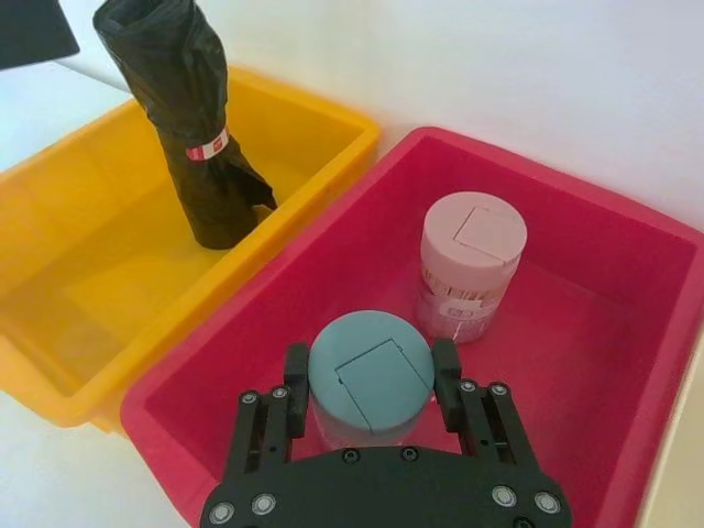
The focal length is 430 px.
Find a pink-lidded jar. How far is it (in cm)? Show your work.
Position in the image: (472, 257)
Edges: (420, 258), (513, 274)
Size in the image = √((513 - 420)² + (274 - 258)²) = 94 px
Actual size ≈ 4.5 cm
Distance = focal length × actual size / size in the image = 430 × 4.5 / 94 = 20.6 cm
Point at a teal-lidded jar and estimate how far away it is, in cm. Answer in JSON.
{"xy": [369, 373], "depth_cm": 16.6}
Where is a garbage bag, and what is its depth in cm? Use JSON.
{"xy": [193, 132], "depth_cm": 23.1}
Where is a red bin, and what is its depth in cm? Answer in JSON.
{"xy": [617, 330], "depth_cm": 25.7}
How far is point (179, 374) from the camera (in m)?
0.185
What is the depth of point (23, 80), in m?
0.453
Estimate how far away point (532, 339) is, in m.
0.258
